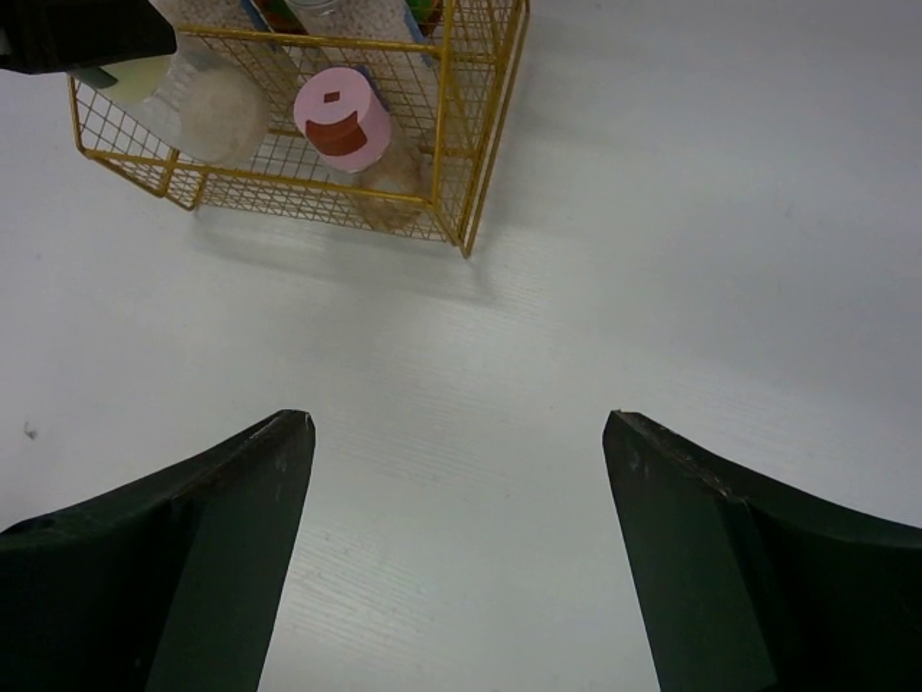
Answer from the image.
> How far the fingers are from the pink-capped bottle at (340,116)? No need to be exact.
22 centimetres
